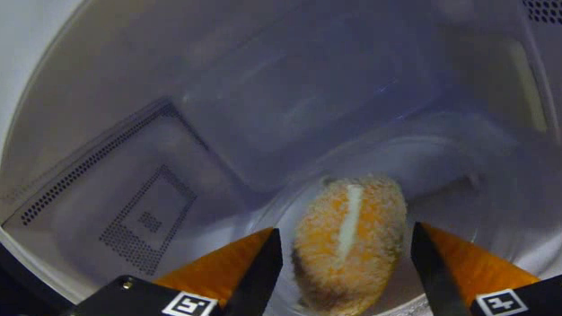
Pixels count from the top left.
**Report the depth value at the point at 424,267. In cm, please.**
about 11.0cm

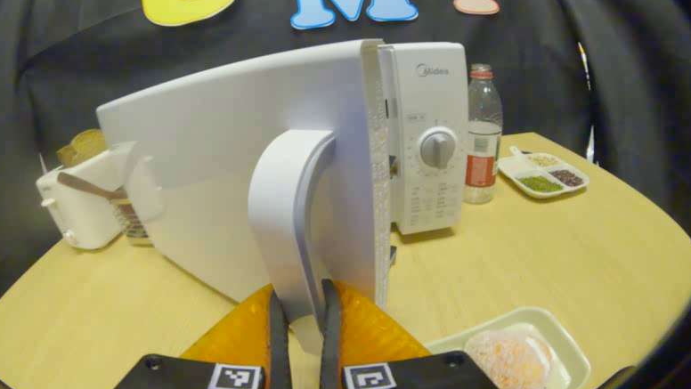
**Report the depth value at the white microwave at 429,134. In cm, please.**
about 29.7cm

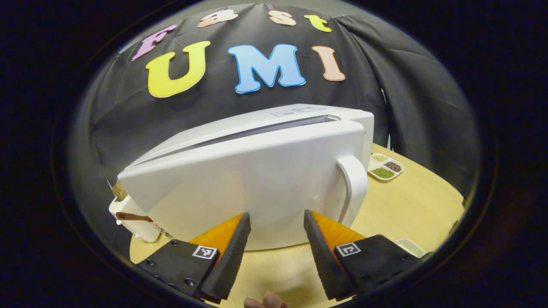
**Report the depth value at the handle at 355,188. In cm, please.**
about 11.2cm

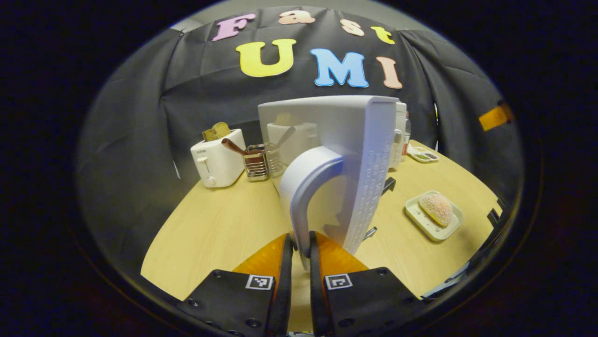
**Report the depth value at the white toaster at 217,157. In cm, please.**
about 42.1cm

